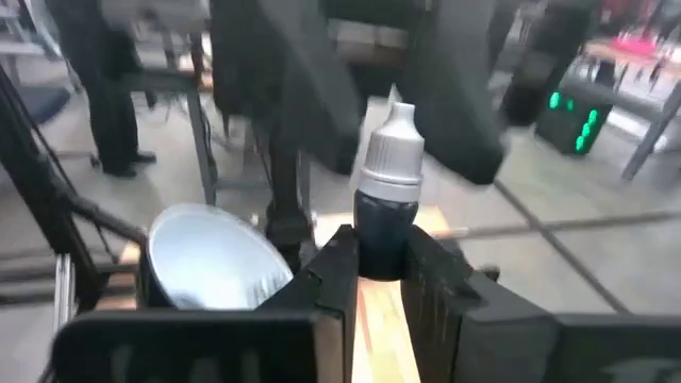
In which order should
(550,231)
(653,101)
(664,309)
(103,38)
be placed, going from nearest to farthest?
1. (103,38)
2. (664,309)
3. (550,231)
4. (653,101)

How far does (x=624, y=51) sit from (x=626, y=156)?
99.2 cm

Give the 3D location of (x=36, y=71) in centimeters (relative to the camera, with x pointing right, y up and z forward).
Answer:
(-267.6, 105.7, 302.0)

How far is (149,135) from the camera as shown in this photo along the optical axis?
2988 millimetres

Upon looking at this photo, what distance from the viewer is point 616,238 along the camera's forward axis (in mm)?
2186

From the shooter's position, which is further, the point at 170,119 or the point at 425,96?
the point at 170,119

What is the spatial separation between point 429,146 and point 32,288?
0.816 m

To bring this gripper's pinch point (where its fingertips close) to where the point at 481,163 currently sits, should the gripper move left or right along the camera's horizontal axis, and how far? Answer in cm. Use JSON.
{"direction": "right", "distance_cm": 2.1}

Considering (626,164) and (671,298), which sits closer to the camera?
(671,298)

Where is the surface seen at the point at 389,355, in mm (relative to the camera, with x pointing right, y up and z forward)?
(85, -276, 577)

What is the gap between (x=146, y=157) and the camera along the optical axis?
264.6cm

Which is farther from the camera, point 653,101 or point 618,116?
point 618,116

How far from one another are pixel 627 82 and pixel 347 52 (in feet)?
12.550

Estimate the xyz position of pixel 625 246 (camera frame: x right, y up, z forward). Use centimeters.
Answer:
(178.3, -34.3, 213.0)

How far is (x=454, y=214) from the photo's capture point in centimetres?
234.2

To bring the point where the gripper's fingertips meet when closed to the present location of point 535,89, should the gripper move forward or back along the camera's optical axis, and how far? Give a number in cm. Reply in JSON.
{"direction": "forward", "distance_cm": 4.3}

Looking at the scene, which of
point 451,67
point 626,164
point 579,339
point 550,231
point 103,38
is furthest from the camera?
point 626,164

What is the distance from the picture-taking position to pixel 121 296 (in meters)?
0.648

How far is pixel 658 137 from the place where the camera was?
263.1cm

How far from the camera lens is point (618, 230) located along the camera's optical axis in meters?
2.259

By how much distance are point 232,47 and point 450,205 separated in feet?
8.054

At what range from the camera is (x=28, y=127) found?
475 millimetres

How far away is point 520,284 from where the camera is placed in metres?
1.836

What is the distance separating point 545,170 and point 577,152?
58.2 cm

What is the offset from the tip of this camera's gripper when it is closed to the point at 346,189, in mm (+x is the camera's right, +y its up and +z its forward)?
(40, 30, 2438)

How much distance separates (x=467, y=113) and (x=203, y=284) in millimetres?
280

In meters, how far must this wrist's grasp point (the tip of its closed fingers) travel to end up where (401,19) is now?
0.088
